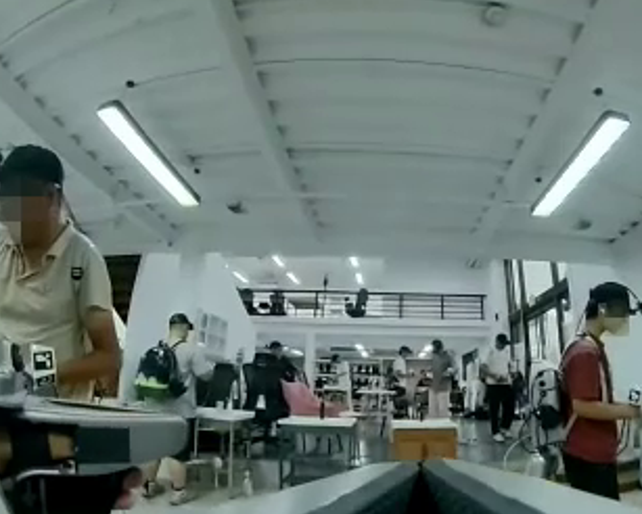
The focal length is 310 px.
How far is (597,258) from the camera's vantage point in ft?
9.592

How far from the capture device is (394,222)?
3.412 metres

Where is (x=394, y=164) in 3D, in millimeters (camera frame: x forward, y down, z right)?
(2540, -774, 568)

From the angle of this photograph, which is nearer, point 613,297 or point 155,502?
point 613,297

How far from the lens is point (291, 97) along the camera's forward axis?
2.081 meters

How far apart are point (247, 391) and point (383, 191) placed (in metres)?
2.664

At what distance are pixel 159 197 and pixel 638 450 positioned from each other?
5832mm

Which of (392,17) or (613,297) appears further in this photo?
(392,17)

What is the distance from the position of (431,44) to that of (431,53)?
0.174 feet

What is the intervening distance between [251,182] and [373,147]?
1226mm

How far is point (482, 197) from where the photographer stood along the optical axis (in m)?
2.719

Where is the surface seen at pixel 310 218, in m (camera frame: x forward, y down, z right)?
(3.381, -0.399, -0.112)

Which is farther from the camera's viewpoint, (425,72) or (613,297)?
(425,72)

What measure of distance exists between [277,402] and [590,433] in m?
3.209

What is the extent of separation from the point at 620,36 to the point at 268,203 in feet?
10.365

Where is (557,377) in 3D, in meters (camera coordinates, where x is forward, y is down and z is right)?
(1.102, 0.546, 1.062)

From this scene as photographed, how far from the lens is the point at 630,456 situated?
5.866 ft

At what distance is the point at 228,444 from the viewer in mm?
2888

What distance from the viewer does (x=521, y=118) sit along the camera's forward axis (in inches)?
71.13

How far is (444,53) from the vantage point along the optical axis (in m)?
1.567

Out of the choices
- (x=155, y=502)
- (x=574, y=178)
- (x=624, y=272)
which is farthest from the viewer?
(x=624, y=272)

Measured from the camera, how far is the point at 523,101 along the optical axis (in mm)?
1687

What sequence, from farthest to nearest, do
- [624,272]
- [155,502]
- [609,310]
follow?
[624,272], [155,502], [609,310]
